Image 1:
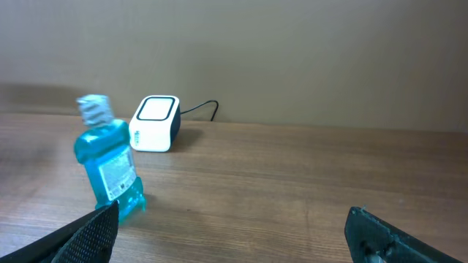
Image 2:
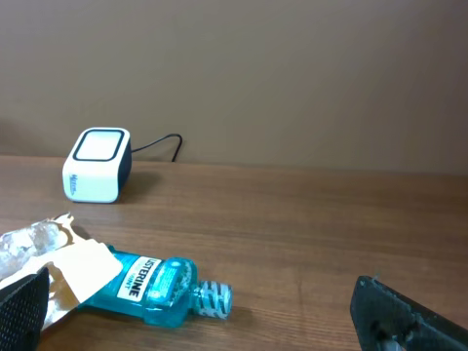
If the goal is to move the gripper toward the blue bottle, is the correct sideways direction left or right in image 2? Left
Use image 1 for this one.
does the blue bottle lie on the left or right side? Left
